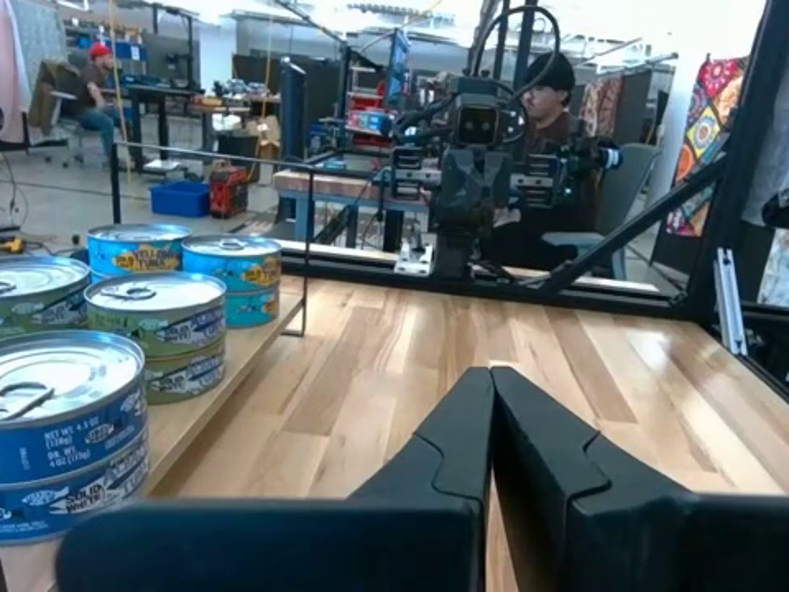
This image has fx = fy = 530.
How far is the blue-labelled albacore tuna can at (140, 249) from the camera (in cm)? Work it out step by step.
Physical span: about 7.5 cm
Endpoints: (89, 249), (181, 249)
Apparent span = 181 - 89 = 92 px
Depth = focal length * physical span / apparent span = 530 * 7.5 / 92 = 43.2 cm
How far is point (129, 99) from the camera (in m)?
3.820
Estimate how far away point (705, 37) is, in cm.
316.6
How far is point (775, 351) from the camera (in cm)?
77.6
